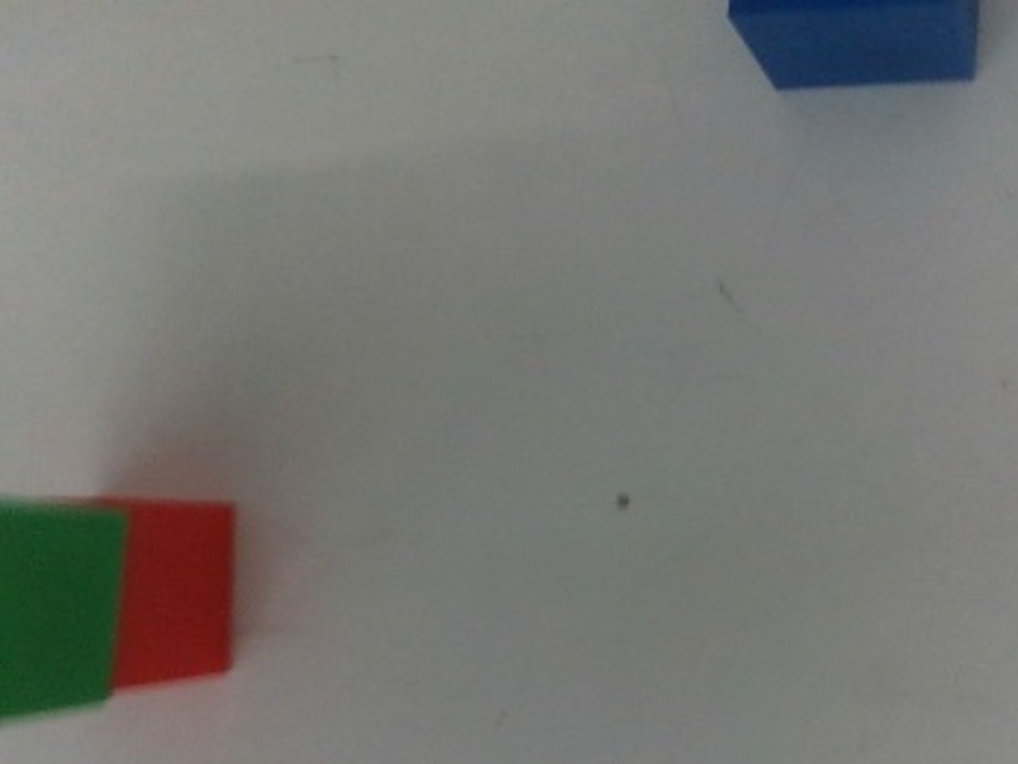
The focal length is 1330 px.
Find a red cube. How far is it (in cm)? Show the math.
Pixel: (181, 532)
Opposite edges: (159, 499), (184, 677)
Span in the image = √((184 − 159)² + (677 − 499)²) = 180 px
Physical span ≈ 5.0 cm
Distance = focal length × physical span / span in the image = 1330 × 5.0 / 180 = 36.9 cm
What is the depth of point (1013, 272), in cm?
31.7
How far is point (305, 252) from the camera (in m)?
0.378
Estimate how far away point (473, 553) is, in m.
0.362
